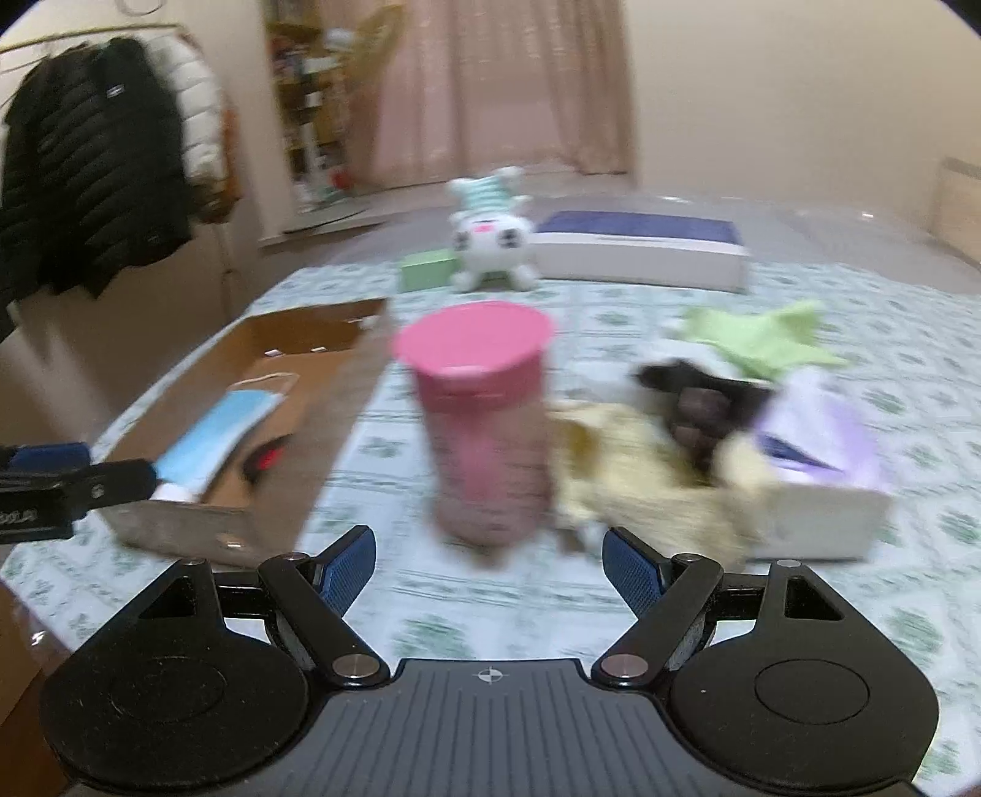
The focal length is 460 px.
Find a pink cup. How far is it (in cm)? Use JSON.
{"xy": [475, 358], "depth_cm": 23.1}
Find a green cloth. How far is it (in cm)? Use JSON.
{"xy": [771, 344], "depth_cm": 28.2}
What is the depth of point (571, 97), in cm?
170.8
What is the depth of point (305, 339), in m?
0.551
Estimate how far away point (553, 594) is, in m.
0.257
